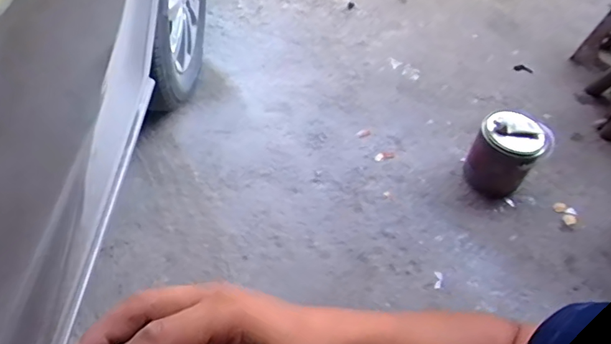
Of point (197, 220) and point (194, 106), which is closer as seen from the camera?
point (197, 220)

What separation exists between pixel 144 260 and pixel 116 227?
10.8cm

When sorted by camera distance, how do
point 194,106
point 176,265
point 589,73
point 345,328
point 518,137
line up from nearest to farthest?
1. point 345,328
2. point 176,265
3. point 518,137
4. point 194,106
5. point 589,73

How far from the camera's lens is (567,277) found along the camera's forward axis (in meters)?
1.126

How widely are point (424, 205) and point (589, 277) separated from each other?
16.17 inches

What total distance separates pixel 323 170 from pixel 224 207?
27.1 centimetres

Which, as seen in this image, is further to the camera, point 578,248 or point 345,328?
point 578,248

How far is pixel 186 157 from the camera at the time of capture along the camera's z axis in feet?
4.157

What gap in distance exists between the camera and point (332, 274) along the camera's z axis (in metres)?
1.076

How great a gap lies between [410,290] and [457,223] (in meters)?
0.238

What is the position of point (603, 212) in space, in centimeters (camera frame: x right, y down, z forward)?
(78.1, 10.5, 126.7)

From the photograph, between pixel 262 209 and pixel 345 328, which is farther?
pixel 262 209

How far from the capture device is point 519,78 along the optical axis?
159.5cm

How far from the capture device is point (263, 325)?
25.4 cm

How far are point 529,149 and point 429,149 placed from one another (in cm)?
27.0

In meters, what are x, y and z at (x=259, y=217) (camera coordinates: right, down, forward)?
(-0.110, 0.108, 1.160)

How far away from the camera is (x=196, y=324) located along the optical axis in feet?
0.796

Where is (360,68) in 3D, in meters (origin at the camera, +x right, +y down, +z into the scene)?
(0.182, -0.340, 1.597)

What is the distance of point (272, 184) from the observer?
1.228 m

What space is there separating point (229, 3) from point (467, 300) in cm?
131.9

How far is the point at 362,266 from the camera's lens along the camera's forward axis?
1103 mm

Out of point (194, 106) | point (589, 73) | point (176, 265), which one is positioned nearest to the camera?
point (176, 265)

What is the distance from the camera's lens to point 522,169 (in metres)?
1.189
